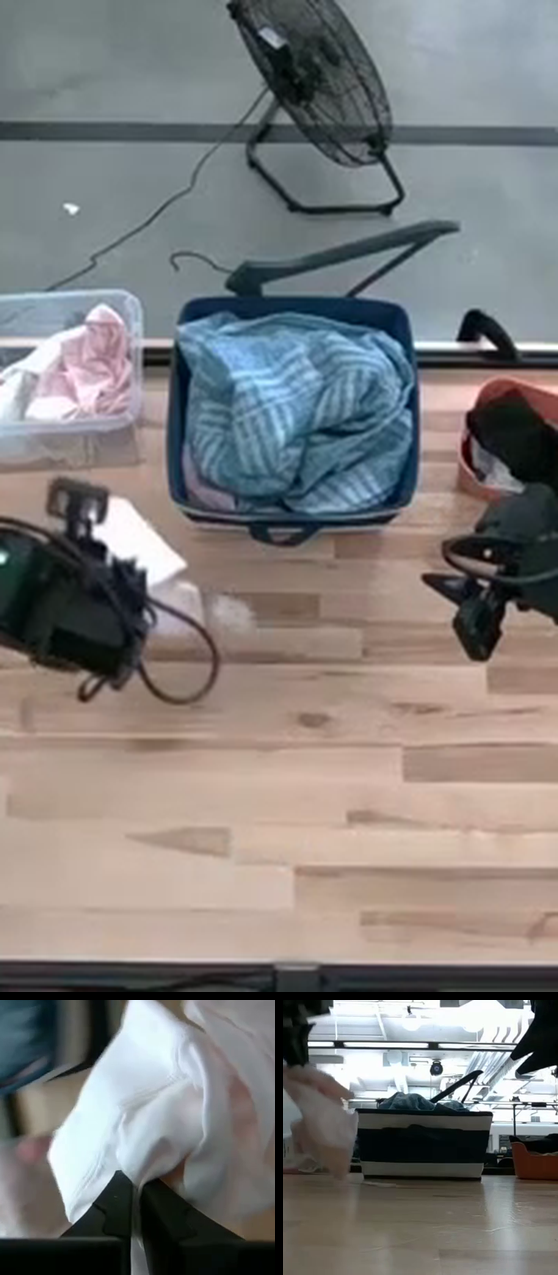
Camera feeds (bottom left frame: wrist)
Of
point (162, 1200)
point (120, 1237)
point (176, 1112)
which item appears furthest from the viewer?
point (176, 1112)

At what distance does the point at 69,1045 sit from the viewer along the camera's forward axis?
0.755ft

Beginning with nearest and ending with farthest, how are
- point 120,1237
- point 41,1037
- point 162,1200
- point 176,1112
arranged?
point 120,1237, point 162,1200, point 176,1112, point 41,1037

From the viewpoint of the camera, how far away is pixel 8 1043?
22.6 centimetres

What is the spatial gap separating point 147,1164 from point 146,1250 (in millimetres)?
29

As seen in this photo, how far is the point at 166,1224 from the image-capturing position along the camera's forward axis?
0.066 metres

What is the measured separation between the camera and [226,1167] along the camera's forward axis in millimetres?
107

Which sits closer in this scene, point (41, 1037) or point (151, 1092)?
point (151, 1092)

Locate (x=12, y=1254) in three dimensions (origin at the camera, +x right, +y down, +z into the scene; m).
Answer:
(-0.016, 0.015, 0.032)

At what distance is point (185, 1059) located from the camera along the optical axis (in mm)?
104

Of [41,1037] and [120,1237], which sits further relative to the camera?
[41,1037]

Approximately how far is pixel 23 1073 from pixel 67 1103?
11.8 centimetres

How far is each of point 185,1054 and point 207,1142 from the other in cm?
3.5

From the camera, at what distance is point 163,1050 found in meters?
0.112

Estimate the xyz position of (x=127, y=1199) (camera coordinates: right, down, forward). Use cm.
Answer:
(-0.3, 1.9, 7.9)

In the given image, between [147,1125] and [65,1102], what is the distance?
0.275m

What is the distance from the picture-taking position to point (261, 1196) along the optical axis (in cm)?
12.0

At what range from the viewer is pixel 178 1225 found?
0.065 m

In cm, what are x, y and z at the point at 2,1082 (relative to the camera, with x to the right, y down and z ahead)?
(-13.2, -5.4, 24.5)

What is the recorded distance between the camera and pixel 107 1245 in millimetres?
33

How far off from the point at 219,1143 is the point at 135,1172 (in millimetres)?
33

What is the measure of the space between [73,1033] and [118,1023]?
0.223 feet

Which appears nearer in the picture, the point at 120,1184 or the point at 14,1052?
the point at 120,1184
